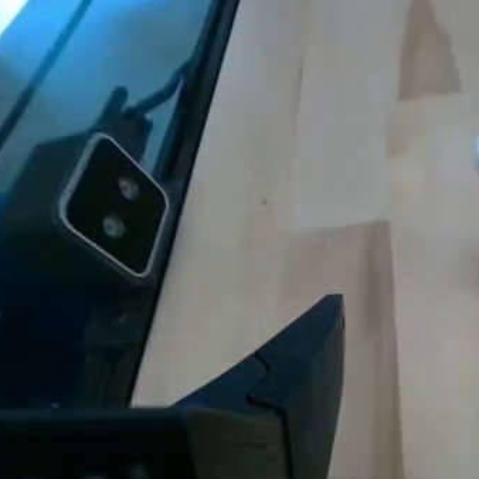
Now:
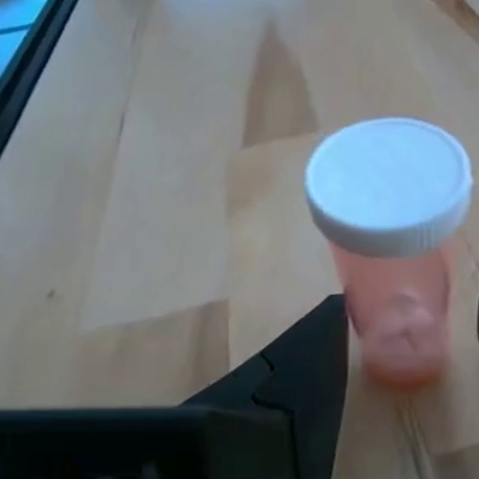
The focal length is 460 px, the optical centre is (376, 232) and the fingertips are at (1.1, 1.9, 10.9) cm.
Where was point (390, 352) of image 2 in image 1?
out of view
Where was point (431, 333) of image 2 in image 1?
out of view
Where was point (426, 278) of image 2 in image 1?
out of view
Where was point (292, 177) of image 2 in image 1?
[440, 128]
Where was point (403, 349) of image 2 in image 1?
out of view
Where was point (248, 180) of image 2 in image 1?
[405, 128]
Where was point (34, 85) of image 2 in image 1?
[228, 34]
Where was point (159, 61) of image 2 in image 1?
[325, 18]
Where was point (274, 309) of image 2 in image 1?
[423, 231]
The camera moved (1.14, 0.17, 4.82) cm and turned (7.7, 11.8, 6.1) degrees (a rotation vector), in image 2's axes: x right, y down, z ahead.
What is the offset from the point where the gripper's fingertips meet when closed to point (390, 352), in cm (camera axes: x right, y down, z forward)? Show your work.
Same point in image 1: out of view, so can't triangulate
Depth by eye ≈ 10.1 cm
Right of the camera = (x - centre x) * depth / focal length = (390 - 376) * 10.1 / 460 = 0.3 cm
Down from the camera = (y - centre y) * depth / focal length = (352 - 232) * 10.1 / 460 = 2.6 cm
Offset = (right, down, depth) - fingertips = (0.3, 2.6, 10.1) - (1.1, 1.9, 10.9) = (-0.8, 0.7, -0.8) cm
If I closed now, would that point be between the fingertips? yes
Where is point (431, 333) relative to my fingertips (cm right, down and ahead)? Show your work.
Same point in image 1: out of view, so can't triangulate
Depth by eye ≈ 9.9 cm
Right of the camera = (x - centre x) * depth / focal length = (431 - 376) * 9.9 / 460 = 1.2 cm
Down from the camera = (y - centre y) * depth / focal length = (333 - 232) * 9.9 / 460 = 2.2 cm
Offset = (right, down, depth) - fingertips = (1.2, 2.2, 9.9) - (1.1, 1.9, 10.9) = (0.1, 0.3, -1.0) cm
If I closed now, would that point be between the fingertips? yes
